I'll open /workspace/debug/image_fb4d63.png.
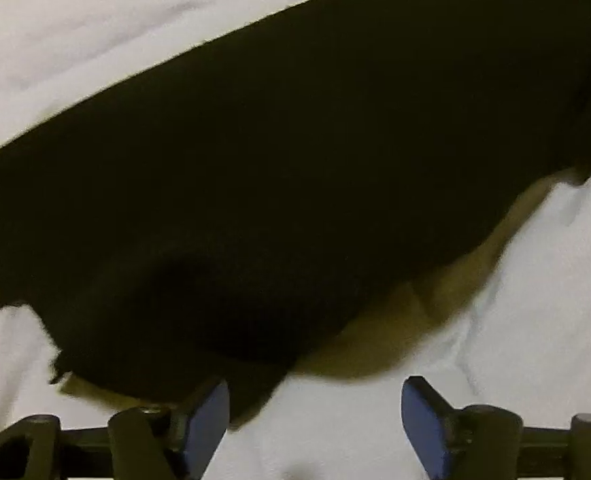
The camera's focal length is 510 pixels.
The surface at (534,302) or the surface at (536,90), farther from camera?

The surface at (536,90)

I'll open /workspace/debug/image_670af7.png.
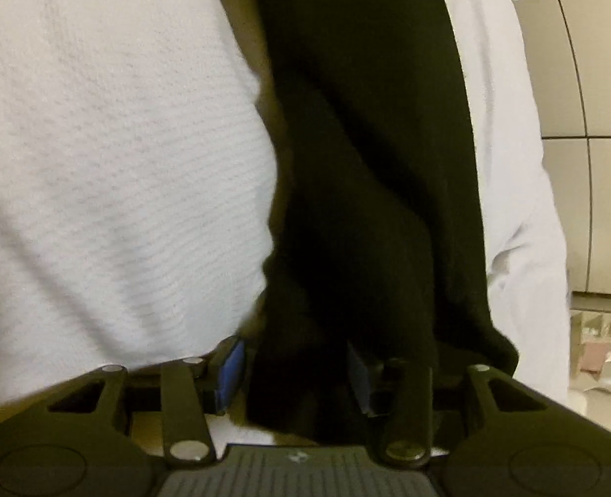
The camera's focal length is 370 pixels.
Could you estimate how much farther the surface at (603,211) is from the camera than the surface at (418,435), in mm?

1354mm

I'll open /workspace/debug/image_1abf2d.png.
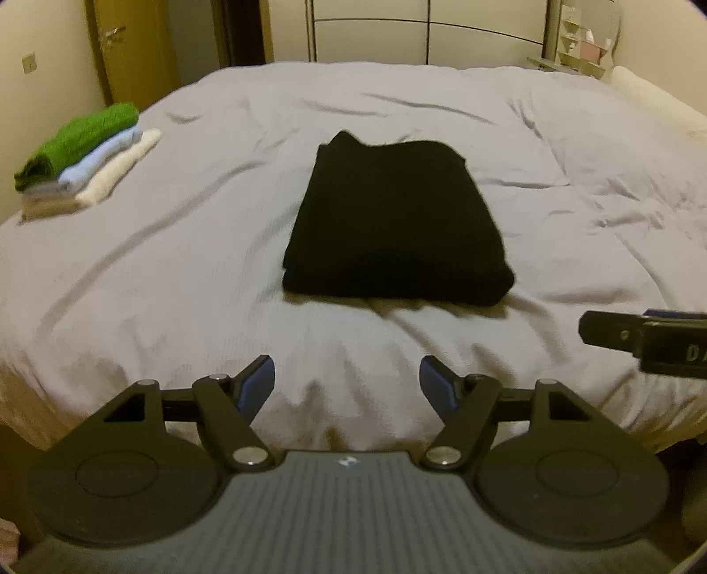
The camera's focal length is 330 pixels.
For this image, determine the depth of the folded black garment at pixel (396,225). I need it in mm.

298mm

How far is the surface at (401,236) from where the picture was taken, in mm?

289mm

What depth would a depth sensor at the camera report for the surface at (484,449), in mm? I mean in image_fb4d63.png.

81mm

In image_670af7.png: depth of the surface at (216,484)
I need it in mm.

53mm

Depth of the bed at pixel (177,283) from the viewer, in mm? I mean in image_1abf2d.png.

310mm

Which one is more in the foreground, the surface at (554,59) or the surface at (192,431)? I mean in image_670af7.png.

The surface at (192,431)

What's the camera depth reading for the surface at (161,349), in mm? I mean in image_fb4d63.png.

214mm

